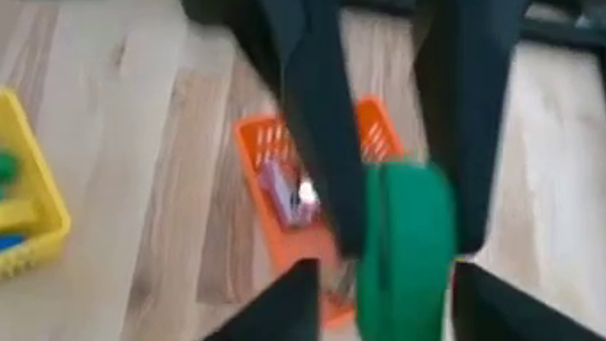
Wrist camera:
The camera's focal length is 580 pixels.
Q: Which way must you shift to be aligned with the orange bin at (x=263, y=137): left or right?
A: Left
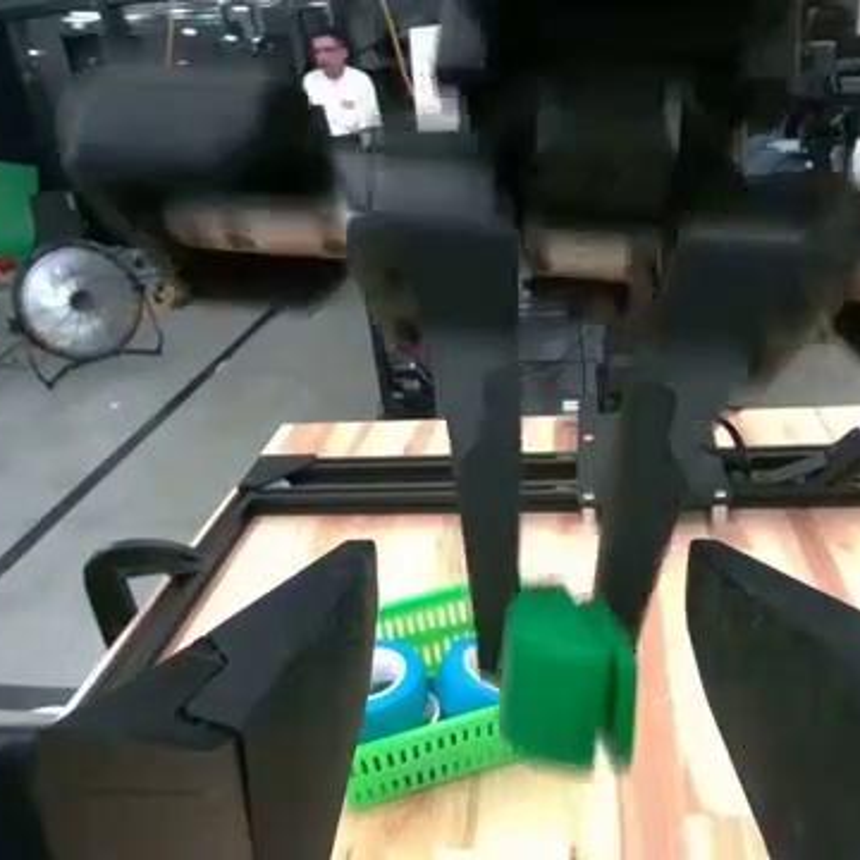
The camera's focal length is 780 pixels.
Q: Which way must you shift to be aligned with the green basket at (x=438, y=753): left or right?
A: Left
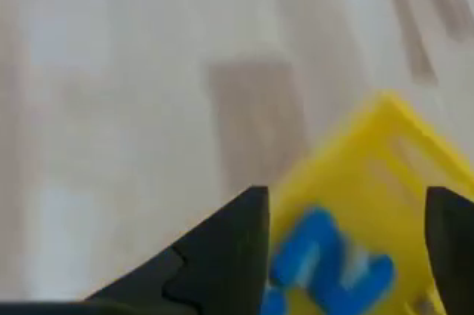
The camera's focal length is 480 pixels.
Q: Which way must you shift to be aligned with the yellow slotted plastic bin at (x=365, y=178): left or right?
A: Right
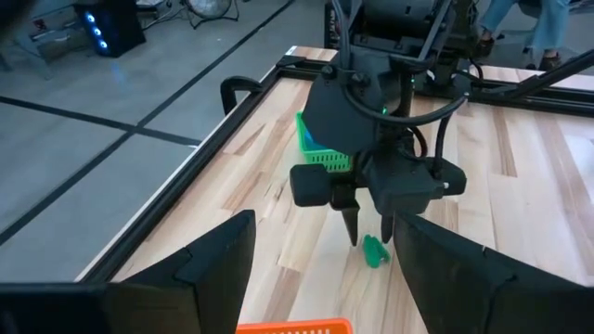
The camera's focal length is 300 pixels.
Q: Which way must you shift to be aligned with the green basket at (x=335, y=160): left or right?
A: Right
